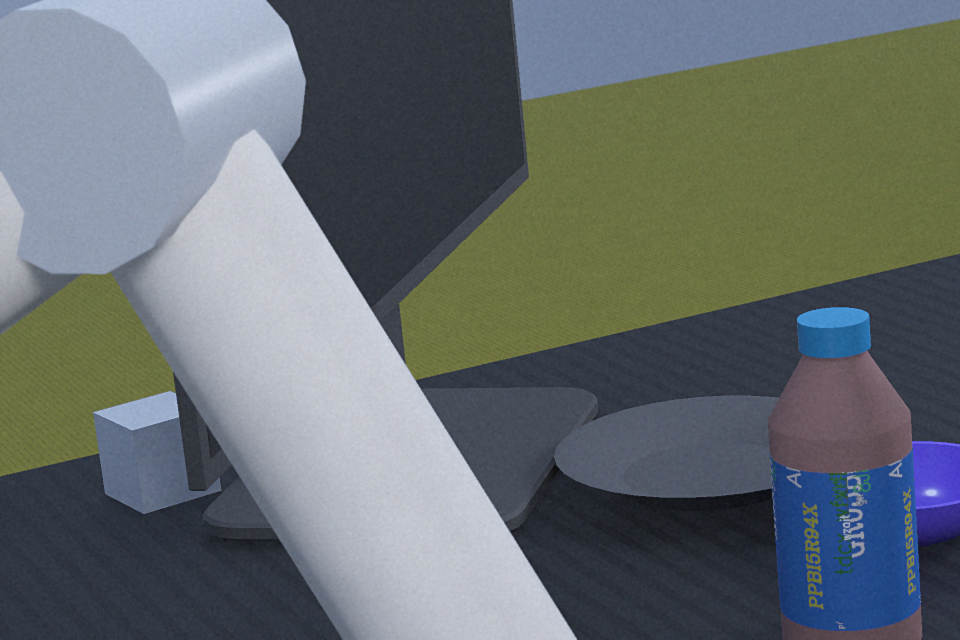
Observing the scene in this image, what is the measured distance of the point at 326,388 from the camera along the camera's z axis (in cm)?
68.0

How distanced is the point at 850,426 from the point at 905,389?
38.2 centimetres

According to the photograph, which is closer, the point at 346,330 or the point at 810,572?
the point at 346,330

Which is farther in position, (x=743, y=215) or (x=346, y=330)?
(x=743, y=215)

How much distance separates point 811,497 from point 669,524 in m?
0.201

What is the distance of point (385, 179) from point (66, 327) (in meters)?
3.389

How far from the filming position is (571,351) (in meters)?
1.533

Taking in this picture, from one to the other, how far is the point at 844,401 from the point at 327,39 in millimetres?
341

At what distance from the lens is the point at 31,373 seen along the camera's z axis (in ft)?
14.246

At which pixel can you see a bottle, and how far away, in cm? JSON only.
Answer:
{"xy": [843, 490], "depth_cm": 103.2}

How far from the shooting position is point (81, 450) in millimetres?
3895

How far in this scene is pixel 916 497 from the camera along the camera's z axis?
1.216 m

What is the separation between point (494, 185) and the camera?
1507mm

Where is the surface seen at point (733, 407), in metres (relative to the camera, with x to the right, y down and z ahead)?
(0.137, 0.047, 1.348)

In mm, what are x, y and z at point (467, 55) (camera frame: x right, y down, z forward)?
(-7, -154, 1456)

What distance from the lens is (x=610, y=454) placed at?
1.312 metres

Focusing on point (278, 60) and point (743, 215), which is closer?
point (278, 60)

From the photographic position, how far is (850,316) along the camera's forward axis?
3.417 ft
